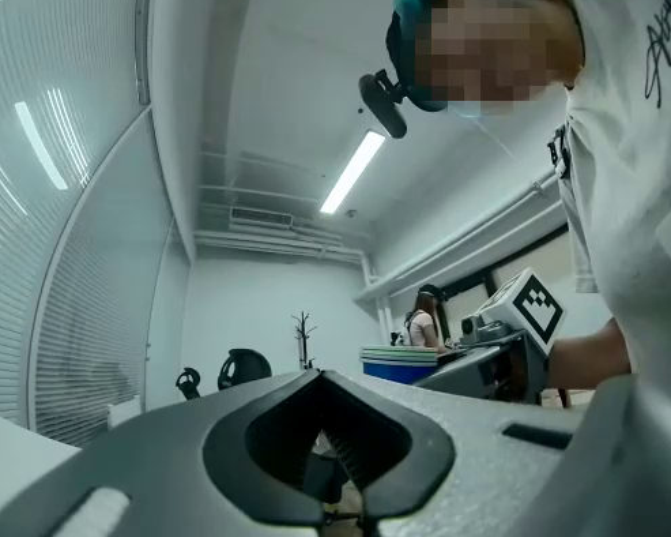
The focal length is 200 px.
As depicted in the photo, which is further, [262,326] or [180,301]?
[262,326]

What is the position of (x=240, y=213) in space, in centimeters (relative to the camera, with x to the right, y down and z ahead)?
(-127.0, -74.8, 255.3)

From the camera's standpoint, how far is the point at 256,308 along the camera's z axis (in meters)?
2.847

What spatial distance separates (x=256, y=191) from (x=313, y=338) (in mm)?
2250

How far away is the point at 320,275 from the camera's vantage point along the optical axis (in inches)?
143.05

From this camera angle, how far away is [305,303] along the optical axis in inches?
128.17

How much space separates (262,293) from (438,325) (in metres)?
2.787

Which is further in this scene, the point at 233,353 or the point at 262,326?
the point at 262,326

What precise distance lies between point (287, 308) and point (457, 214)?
9.042 feet

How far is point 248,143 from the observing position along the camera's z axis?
2.115m

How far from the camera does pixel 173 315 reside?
5.904ft

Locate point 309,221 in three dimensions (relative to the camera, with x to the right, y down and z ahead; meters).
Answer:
(-0.419, -0.772, 3.302)

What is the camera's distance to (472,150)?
88.14 inches

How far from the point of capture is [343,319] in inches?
135.93

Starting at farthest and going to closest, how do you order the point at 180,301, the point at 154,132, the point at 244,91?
the point at 180,301, the point at 244,91, the point at 154,132

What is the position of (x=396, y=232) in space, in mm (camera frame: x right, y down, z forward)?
(1050, -619, 3449)

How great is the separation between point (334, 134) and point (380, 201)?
4.553 ft

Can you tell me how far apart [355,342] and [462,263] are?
6.714 feet

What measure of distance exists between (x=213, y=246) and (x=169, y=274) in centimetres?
139.2

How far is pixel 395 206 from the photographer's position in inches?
135.00

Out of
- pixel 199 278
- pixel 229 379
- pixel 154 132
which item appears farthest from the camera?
pixel 199 278

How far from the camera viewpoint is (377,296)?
3641 millimetres
